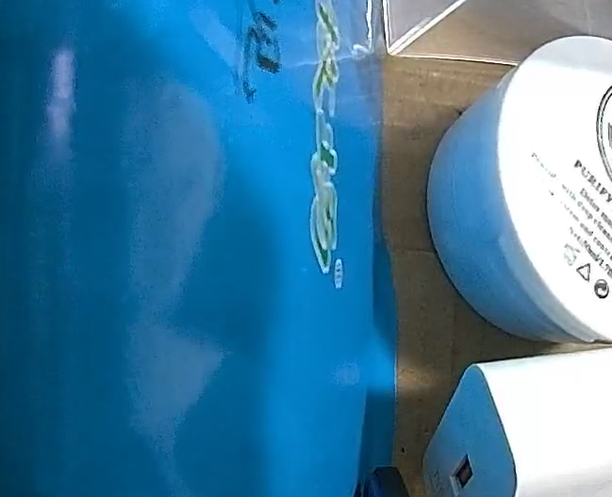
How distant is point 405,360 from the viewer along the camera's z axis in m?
0.628

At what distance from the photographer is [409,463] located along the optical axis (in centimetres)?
62.3

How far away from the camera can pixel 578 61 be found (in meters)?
0.481

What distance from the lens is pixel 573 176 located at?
0.464m

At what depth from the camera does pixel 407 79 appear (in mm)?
655

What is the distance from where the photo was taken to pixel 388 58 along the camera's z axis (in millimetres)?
652
